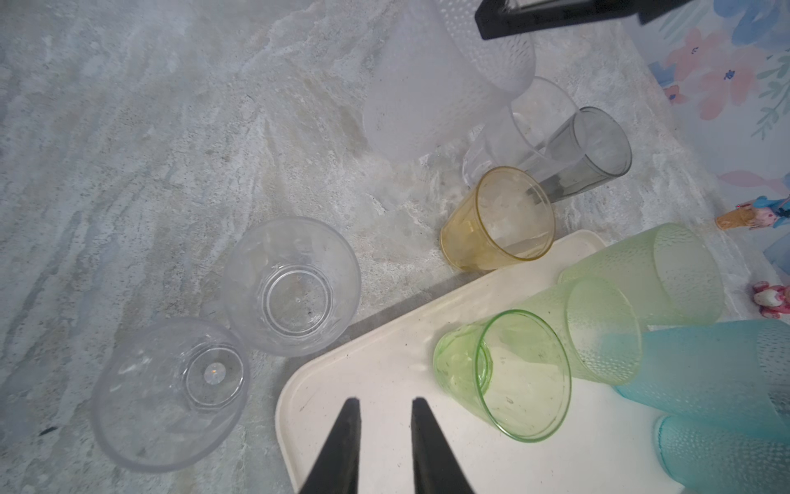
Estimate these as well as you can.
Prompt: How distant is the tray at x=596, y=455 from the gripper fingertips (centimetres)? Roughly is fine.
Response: 29 centimetres

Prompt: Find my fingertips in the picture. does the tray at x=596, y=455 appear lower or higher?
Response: lower

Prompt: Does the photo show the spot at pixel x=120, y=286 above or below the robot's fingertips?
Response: above

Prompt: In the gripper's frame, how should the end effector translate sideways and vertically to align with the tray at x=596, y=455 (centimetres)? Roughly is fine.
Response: right: 20 centimetres, down: 19 centimetres

